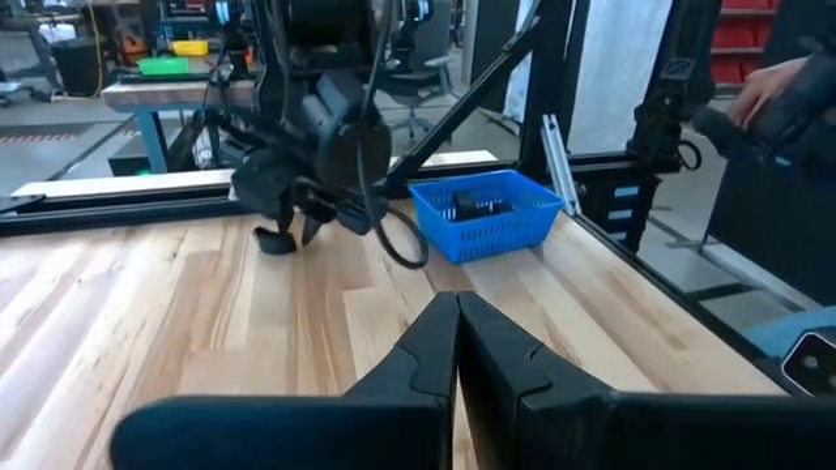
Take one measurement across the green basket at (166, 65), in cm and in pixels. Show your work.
True size: about 16.7 cm
Edge pixels: (139, 66), (188, 66)
Apparent size = 188 - 139 = 49 px
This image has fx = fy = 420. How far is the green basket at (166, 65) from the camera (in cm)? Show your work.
Distance from the camera = focal length * true size / apparent size = 420 * 16.7 / 49 = 143.1 cm
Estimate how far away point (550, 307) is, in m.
0.405
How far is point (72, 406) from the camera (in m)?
0.301
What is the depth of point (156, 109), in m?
1.426
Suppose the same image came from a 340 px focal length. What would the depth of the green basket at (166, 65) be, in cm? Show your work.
Distance from the camera = focal length * true size / apparent size = 340 * 16.7 / 49 = 115.9 cm
